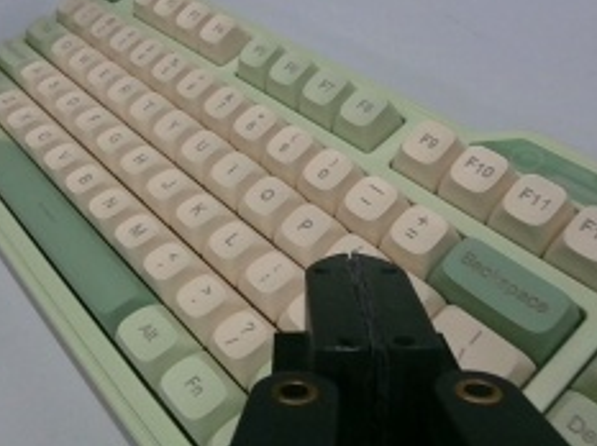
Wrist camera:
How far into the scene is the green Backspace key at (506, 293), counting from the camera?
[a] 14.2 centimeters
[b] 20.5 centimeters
a
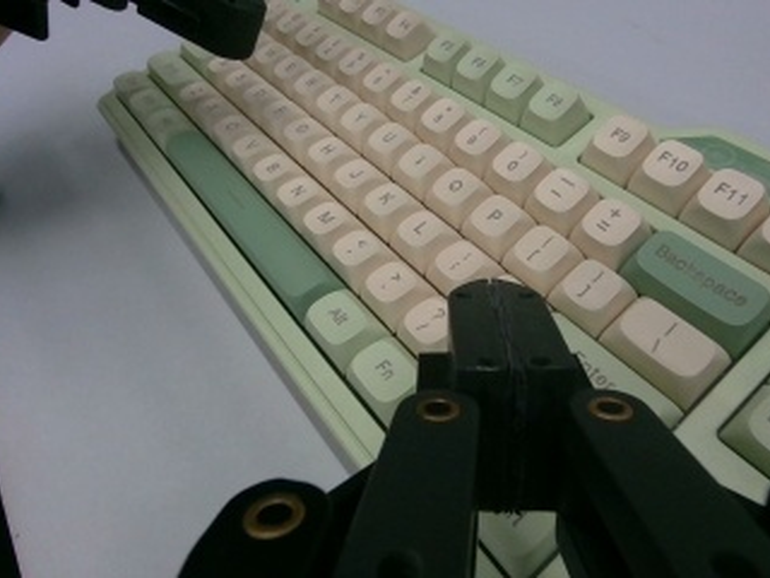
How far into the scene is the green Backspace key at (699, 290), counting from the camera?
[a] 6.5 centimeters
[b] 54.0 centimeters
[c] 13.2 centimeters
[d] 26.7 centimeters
c
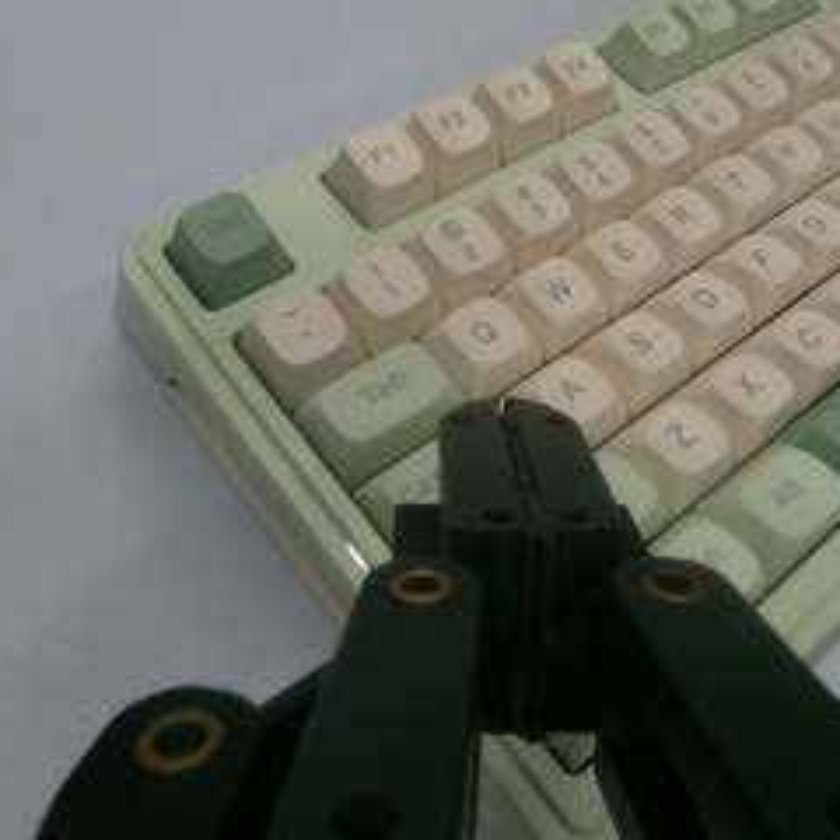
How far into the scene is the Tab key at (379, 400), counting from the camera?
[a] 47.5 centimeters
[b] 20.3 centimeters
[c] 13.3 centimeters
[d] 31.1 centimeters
c
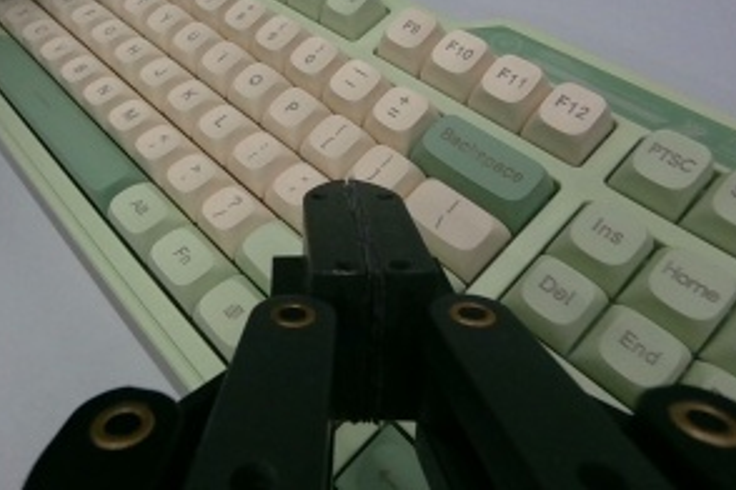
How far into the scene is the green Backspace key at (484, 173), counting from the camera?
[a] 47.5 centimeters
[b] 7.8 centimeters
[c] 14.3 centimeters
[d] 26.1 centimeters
c
